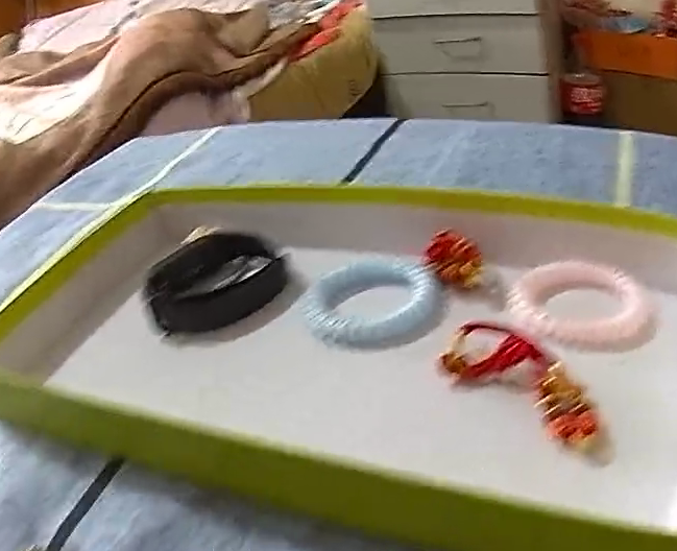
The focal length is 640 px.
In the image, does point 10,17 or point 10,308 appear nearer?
point 10,308

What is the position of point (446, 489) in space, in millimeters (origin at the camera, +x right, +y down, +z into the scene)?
(26, 49, 141)

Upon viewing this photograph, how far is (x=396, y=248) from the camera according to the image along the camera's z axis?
11.49 inches

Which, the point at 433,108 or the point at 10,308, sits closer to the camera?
the point at 10,308

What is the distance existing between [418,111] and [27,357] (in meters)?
1.291

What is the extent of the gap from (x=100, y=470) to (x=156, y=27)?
103.0 centimetres

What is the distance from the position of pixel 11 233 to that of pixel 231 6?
123.5 cm

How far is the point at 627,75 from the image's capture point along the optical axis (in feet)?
4.566

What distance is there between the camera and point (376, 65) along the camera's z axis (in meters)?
1.420

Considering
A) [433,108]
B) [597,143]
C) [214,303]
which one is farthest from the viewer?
[433,108]

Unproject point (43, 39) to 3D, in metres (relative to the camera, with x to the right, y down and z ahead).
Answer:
(-0.942, -0.835, 1.886)

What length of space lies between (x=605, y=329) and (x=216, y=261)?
0.580 feet

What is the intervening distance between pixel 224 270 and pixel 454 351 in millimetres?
133

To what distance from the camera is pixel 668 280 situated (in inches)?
9.35

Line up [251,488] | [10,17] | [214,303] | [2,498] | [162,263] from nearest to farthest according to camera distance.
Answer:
1. [251,488]
2. [2,498]
3. [214,303]
4. [162,263]
5. [10,17]

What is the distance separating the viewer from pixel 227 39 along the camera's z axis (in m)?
1.298

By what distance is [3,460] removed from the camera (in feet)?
0.735

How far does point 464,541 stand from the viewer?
151mm

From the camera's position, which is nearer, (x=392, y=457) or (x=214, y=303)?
(x=392, y=457)

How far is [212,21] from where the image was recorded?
1.307 m

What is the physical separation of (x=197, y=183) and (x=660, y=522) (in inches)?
13.78

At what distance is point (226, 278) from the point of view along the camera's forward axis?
300 mm

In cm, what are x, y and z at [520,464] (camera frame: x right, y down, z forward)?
(5.5, 5.5, 18.1)
